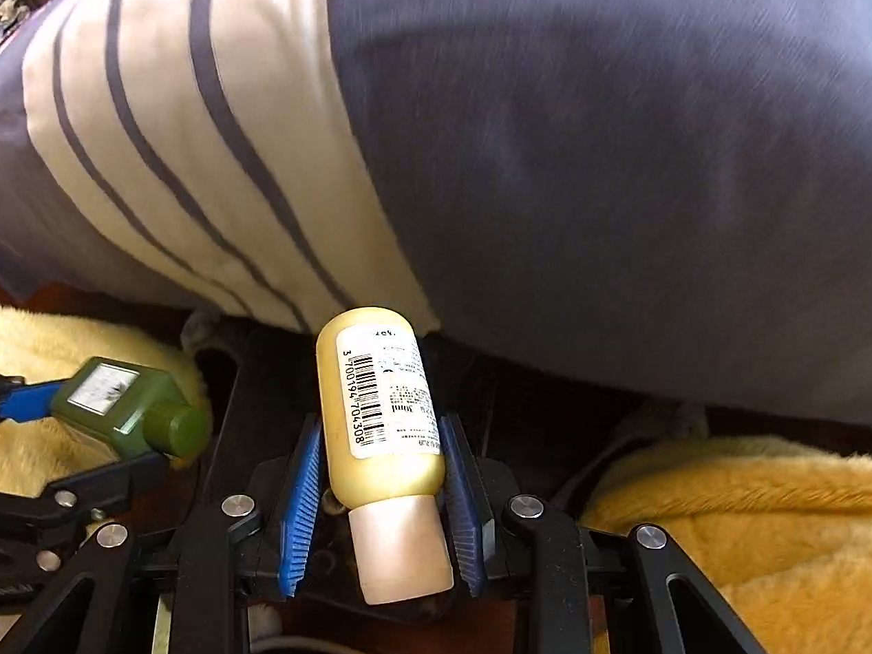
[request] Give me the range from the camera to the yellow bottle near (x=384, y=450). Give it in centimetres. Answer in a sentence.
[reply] I'd say 9.7 cm.
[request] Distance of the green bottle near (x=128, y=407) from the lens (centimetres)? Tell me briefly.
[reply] Estimated at 14.0 cm.
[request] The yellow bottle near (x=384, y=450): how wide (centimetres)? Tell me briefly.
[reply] Best guess: 2.8 cm.
